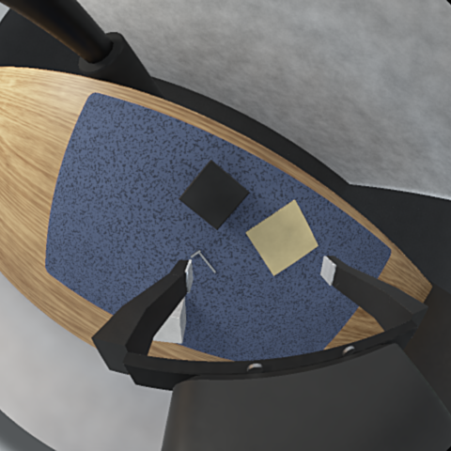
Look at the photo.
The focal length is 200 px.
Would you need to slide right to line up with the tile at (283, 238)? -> Yes
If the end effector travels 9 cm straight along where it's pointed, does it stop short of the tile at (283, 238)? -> Yes
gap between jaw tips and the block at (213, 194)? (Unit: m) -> ~0.106 m
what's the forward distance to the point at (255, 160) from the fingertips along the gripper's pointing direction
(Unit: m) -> ~0.149 m
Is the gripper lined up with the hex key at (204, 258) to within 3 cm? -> No
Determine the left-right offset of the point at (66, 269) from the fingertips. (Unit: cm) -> Left 32.7 cm
